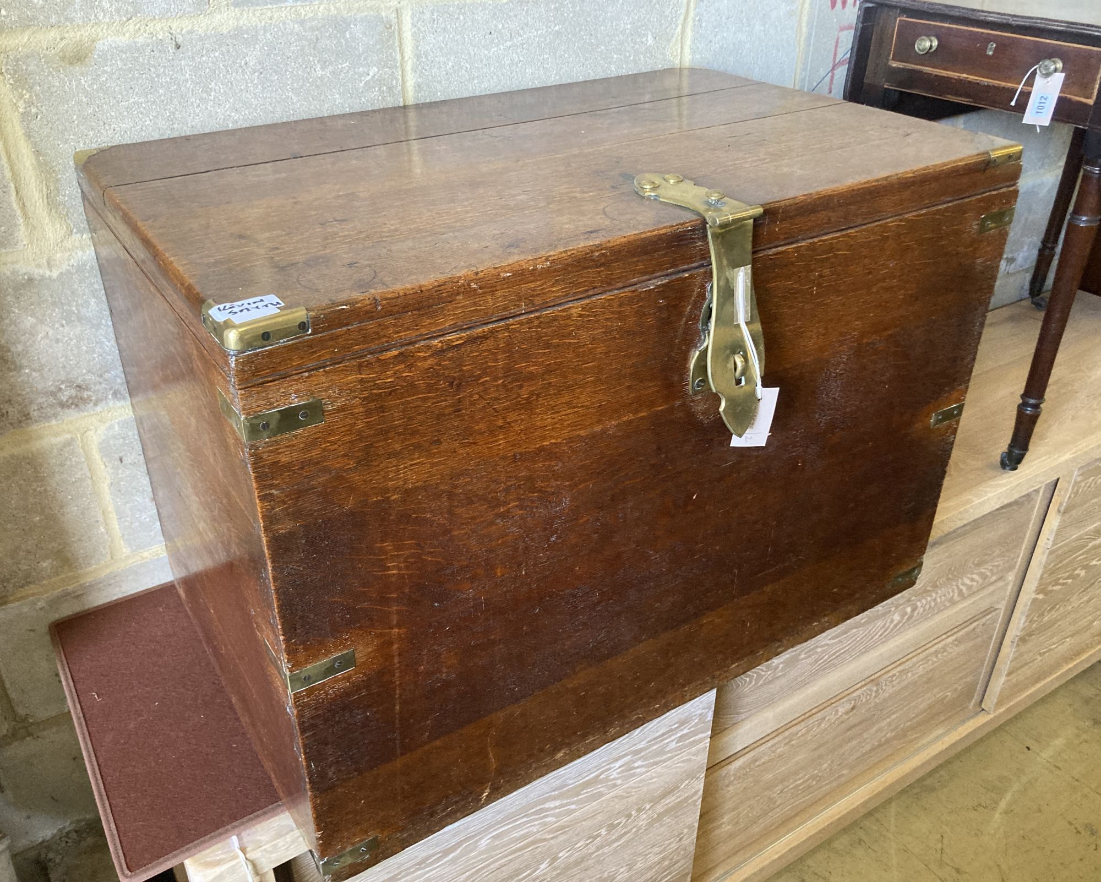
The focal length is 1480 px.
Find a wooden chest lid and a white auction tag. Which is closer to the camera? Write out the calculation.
Wooden chest lid: pixel (503, 201), depth ~ 132.6 cm
White auction tag: pixel (246, 308), depth ~ 113.1 cm
Compare the depths: 113.1 < 132.6
Answer: white auction tag
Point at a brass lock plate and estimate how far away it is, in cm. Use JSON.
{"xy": [726, 298], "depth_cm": 131.8}
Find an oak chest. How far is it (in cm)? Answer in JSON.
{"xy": [534, 407], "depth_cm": 127.2}
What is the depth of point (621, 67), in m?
1.818
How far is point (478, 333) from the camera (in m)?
1.213
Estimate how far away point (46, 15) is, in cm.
141.6
